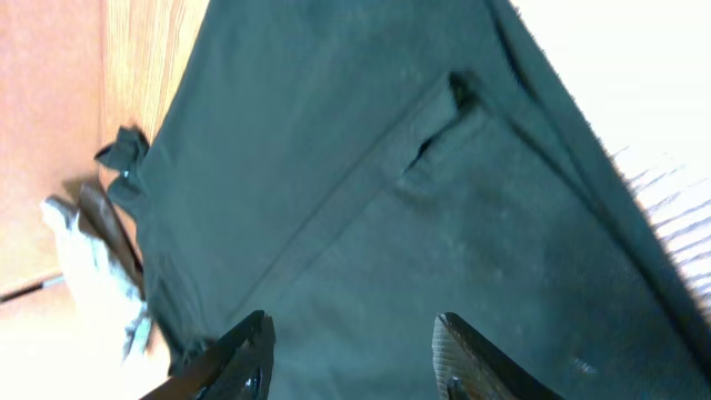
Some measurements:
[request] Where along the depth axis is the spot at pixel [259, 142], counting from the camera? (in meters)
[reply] Depth: 0.256 m.
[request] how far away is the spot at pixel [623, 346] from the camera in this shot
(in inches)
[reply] Depth: 5.0 in.
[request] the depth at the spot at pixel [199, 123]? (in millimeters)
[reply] That's 314 mm.
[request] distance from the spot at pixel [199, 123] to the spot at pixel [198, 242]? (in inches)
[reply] Approximately 5.4 in.
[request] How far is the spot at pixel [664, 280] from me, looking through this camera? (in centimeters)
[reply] 11.4 cm.
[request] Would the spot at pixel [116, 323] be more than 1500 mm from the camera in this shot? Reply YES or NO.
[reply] NO.
